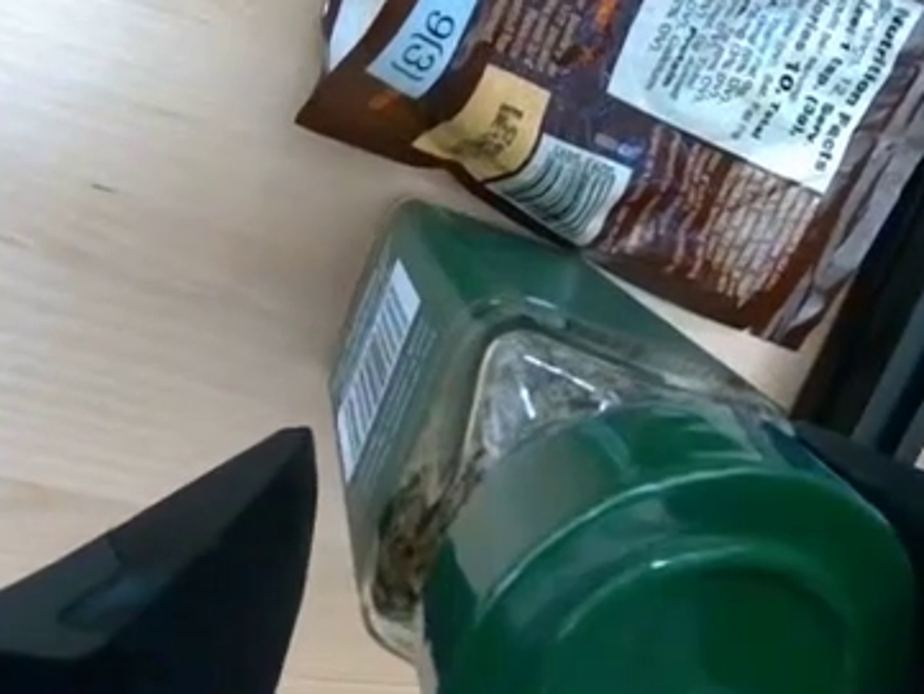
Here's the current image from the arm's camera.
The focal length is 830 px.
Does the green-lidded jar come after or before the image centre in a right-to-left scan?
before
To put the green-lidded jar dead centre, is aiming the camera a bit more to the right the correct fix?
yes
